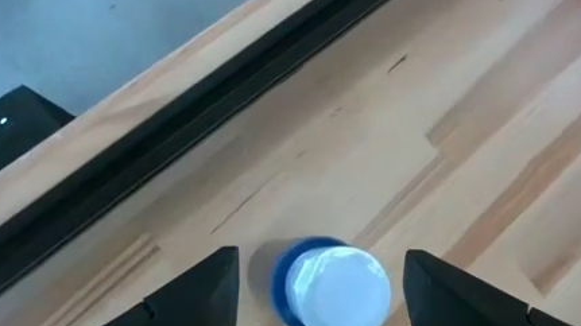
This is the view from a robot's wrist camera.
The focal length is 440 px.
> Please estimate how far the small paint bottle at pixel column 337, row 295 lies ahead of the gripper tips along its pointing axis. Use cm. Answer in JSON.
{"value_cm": 0.7}
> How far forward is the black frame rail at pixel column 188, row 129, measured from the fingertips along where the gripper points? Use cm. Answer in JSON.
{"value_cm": 10.6}
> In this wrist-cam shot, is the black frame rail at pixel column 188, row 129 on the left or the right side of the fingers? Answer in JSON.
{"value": "left"}
